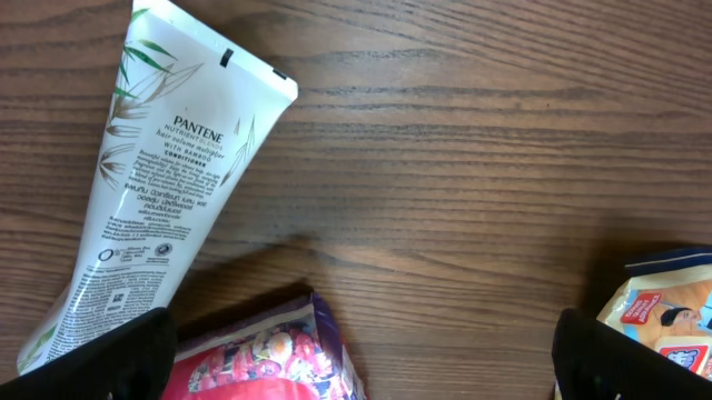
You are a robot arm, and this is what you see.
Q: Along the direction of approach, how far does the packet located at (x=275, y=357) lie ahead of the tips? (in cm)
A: 5.6
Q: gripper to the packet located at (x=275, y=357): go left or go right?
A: left
